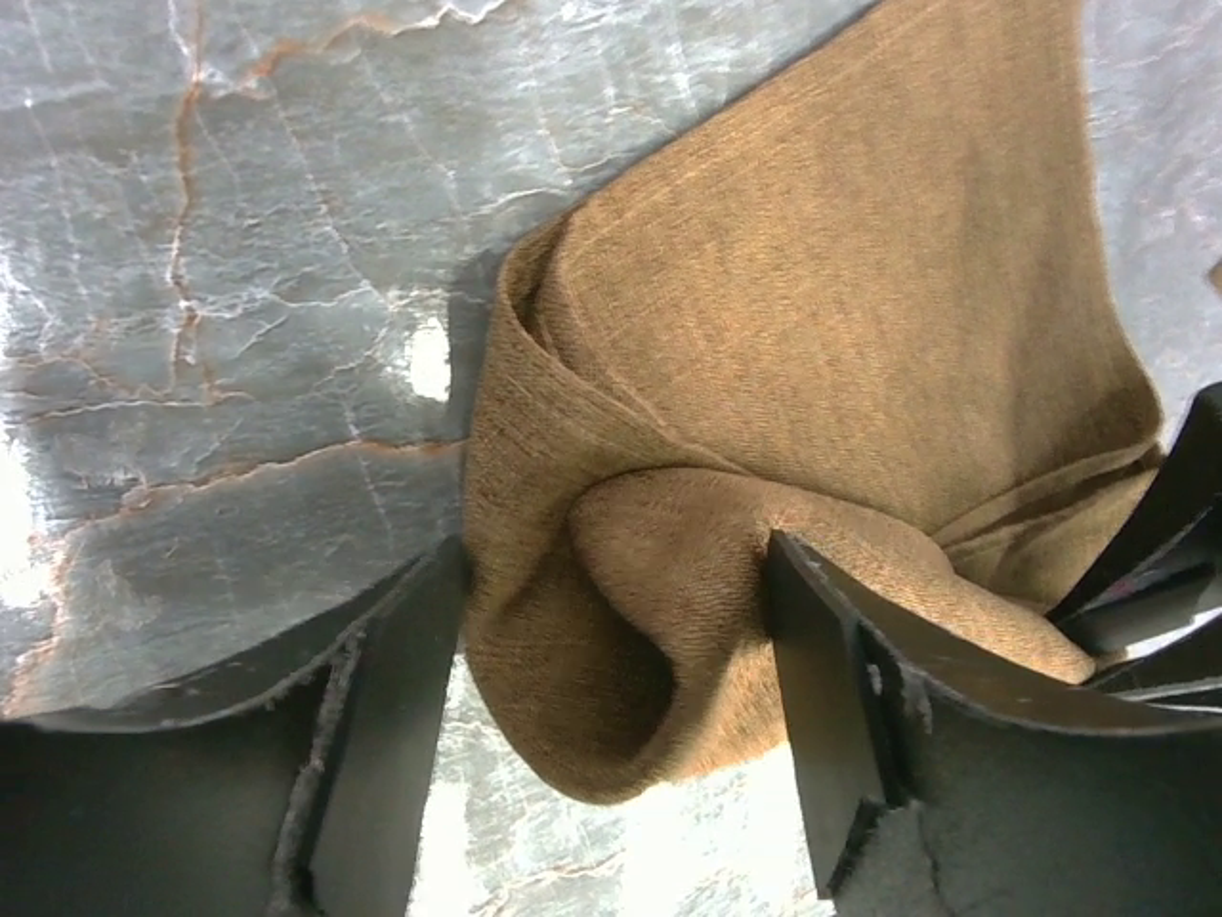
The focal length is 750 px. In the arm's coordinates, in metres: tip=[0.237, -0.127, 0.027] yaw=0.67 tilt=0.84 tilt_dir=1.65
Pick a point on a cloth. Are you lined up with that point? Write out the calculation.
Cloth: at (829, 323)
Where the gripper would land, going straight down: (613, 554)
Gap right in the image ≈ 0.076 m
Gap up in the image ≈ 0.043 m
Image right, in the arm's axes = (cos(yaw), sin(yaw)) = (cos(0.67), sin(0.67)) = (0.784, 0.621)
Image up, in the arm's axes = (-sin(yaw), cos(yaw)) = (-0.621, 0.784)
Move = gap right · image right + gap up · image up = 0.076 · (0.784, 0.621) + 0.043 · (-0.621, 0.784) = (0.033, 0.081) m
Target = tip + move = (0.237, -0.127) + (0.033, 0.081) = (0.270, -0.046) m
Length of the move = √(0.033² + 0.081²) = 0.087 m
Lined up (within 0.02 m)? 0.087 ≥ 0.02, so no
